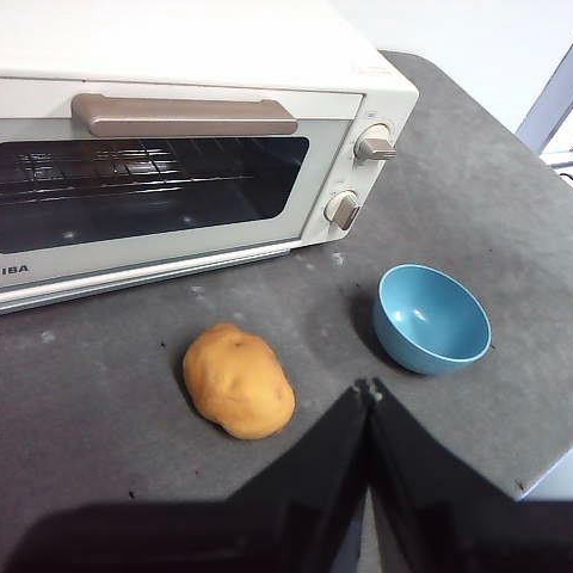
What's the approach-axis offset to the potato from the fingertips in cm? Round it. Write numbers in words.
Twenty-three centimetres

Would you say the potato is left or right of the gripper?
Left

